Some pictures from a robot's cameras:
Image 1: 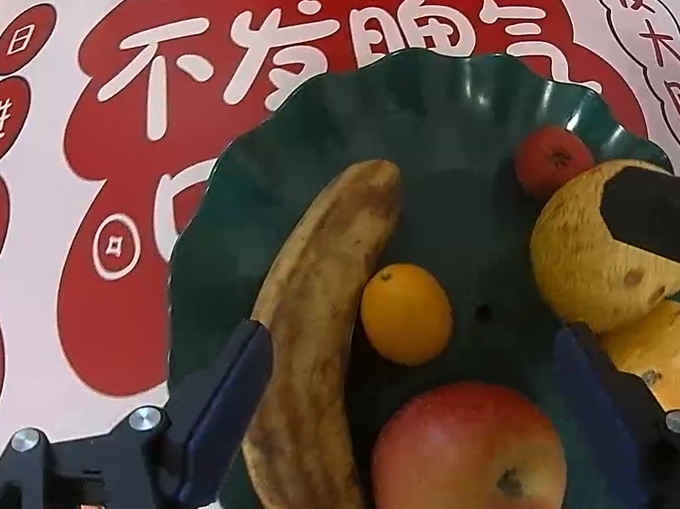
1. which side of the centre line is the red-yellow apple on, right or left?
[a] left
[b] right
[b]
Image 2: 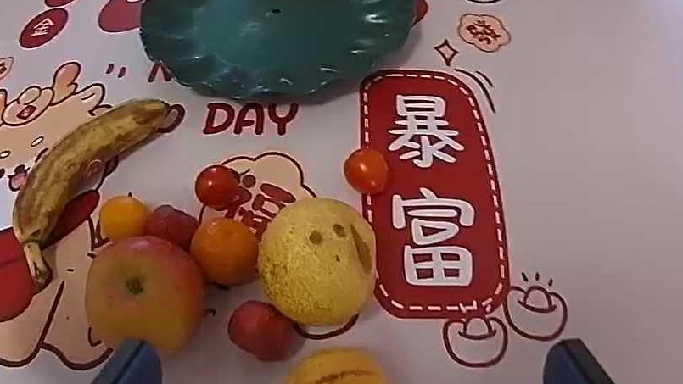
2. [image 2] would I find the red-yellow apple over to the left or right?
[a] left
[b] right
[a]
